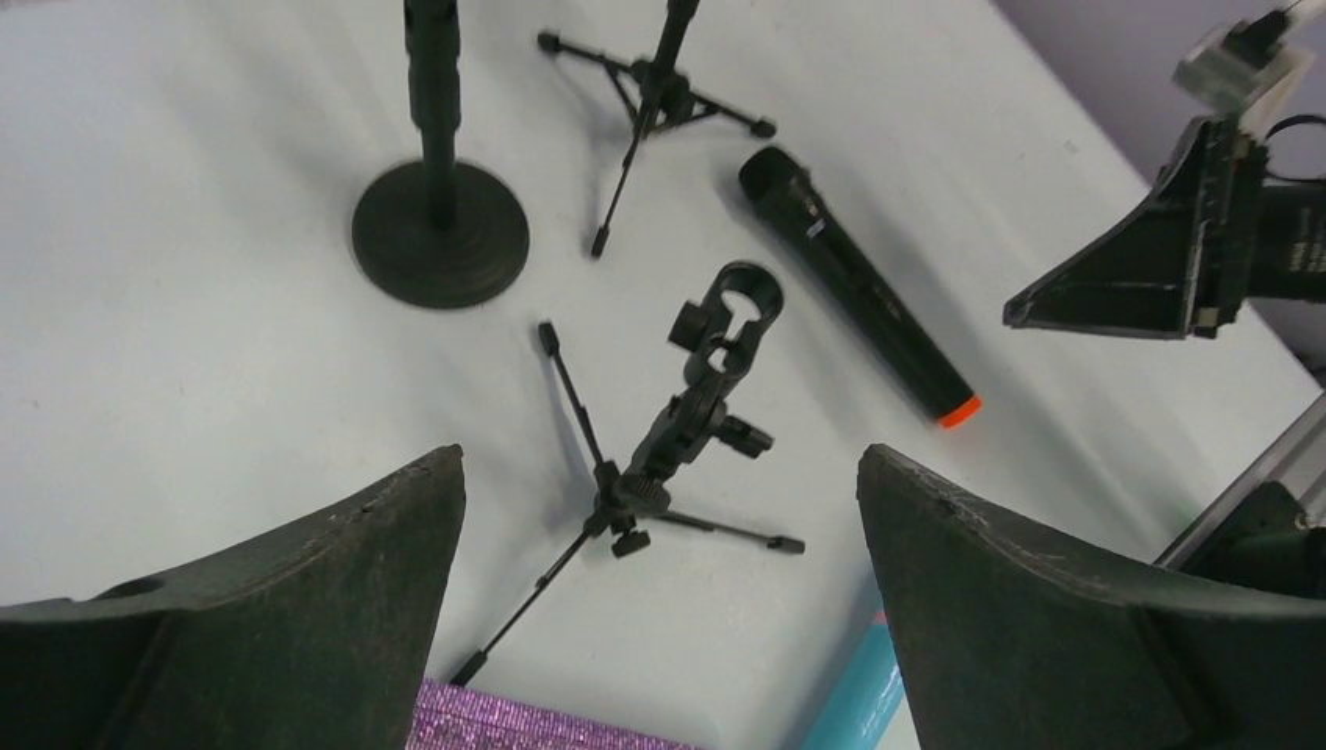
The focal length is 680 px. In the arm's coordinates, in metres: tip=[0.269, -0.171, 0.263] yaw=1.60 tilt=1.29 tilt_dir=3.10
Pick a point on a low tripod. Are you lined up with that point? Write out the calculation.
Low tripod: pixel (632, 499)
Where the gripper would land if lowered vertically: (555, 585)
Error right in the picture ≈ 0.016 m
Error up in the picture ≈ 0.019 m
Picture right, in the arm's axes = (cos(yaw), sin(yaw)) = (cos(1.60), sin(1.60)) = (-0.029, 1.000)
Picture up, in the arm's axes = (-sin(yaw), cos(yaw)) = (-1.000, -0.029)
Move = error right · picture right + error up · picture up = 0.016 · (-0.029, 1.000) + 0.019 · (-1.000, -0.029) = (-0.019, 0.015) m
Target = tip + move = (0.269, -0.171) + (-0.019, 0.015) = (0.250, -0.156) m
Distance to move = √((-0.019)² + 0.015²) = 0.024 m
Lined up (within 0.02 m)? 0.024 ≥ 0.02, so no
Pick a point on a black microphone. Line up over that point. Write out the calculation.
Black microphone: pixel (776, 178)
Where the gripper would land if lowered vertically: (555, 585)
Error right in the picture ≈ 0.135 m
Error up in the picture ≈ 0.277 m
Picture right, in the arm's axes = (cos(yaw), sin(yaw)) = (cos(1.60), sin(1.60)) = (-0.029, 1.000)
Picture up, in the arm's axes = (-sin(yaw), cos(yaw)) = (-1.000, -0.029)
Move = error right · picture right + error up · picture up = 0.135 · (-0.029, 1.000) + 0.277 · (-1.000, -0.029) = (-0.281, 0.127) m
Target = tip + move = (0.269, -0.171) + (-0.281, 0.127) = (-0.012, -0.044) m
Distance to move = √((-0.281)² + 0.127²) = 0.308 m
Lined up before the move (within 0.02 m)? 0.308 ≥ 0.02, so no
